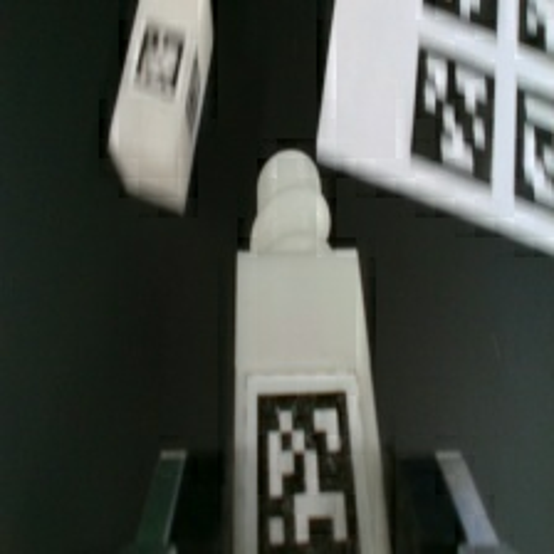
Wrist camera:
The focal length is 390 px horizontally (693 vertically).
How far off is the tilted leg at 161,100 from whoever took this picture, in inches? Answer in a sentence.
The estimated depth of the tilted leg at 161,100 from the camera is 7.3in.
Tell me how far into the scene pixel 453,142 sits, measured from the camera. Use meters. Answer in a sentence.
The distance between the lens and pixel 453,142 is 0.229m.
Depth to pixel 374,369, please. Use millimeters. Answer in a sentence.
The camera sees pixel 374,369 at a depth of 204mm.
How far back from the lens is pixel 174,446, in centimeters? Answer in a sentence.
From where the picture was taken, pixel 174,446 is about 19.1cm away.
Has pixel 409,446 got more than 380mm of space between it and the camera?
no
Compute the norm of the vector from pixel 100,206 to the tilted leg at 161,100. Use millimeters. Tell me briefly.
Straight-line distance, pixel 100,206 to the tilted leg at 161,100: 51mm.
